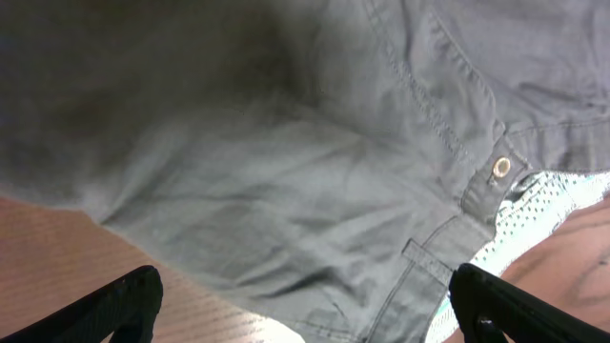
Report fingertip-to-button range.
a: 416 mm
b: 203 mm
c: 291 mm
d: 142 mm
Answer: b
